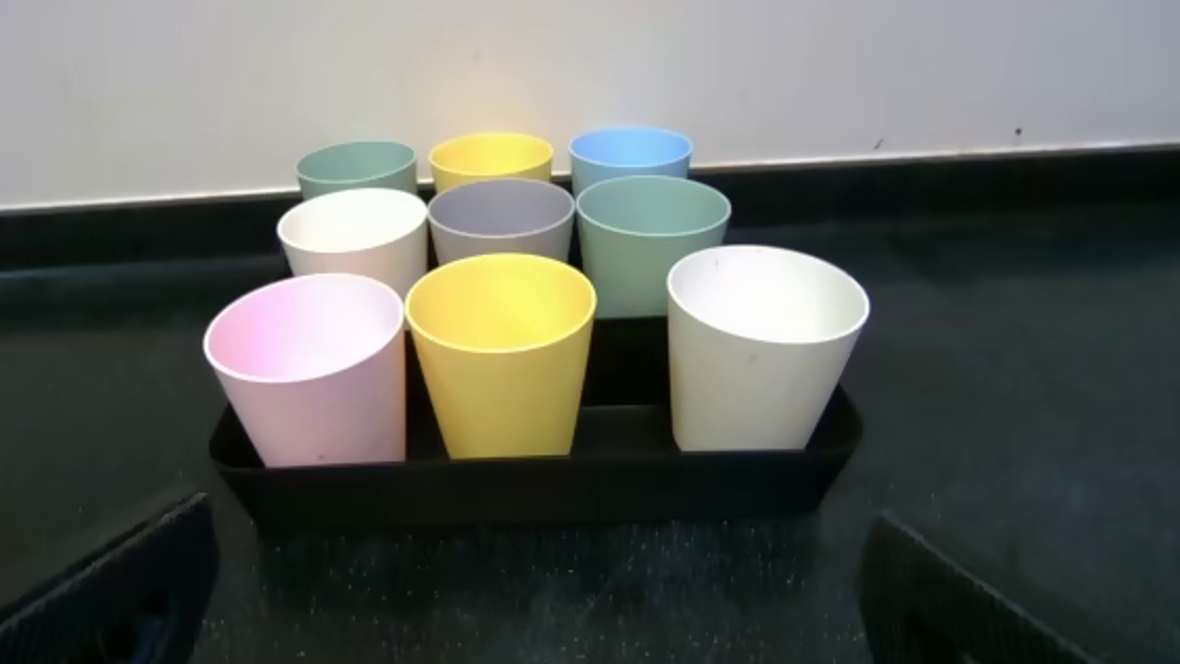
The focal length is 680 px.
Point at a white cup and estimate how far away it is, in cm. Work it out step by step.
Position in the image: (769, 310)
Edges: (768, 247), (768, 447)
Span in pixels = 447 - 247 = 200 px
Actual span ≈ 8.5 cm
Distance from the camera = focal length · actual span / span in pixels = 680 · 8.5 / 200 = 28.9 cm
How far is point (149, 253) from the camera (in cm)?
51.4
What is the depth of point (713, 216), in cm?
33.9
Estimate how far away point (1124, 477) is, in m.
0.300
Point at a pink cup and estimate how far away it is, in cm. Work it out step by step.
Position in the image: (303, 341)
Edges: (300, 279), (309, 465)
Span in pixels = √((309 - 300)² + (465 - 279)²) = 186 px
Actual span ≈ 7.8 cm
Distance from the camera = focal length · actual span / span in pixels = 680 · 7.8 / 186 = 28.5 cm
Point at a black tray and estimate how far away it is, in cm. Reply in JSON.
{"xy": [629, 479], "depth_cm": 27.3}
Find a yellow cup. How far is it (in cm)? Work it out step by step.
Position in the image: (500, 307)
Edges: (500, 255), (500, 456)
Span in pixels = 456 - 255 = 201 px
Actual span ≈ 8.7 cm
Distance from the camera = focal length · actual span / span in pixels = 680 · 8.7 / 201 = 29.4 cm
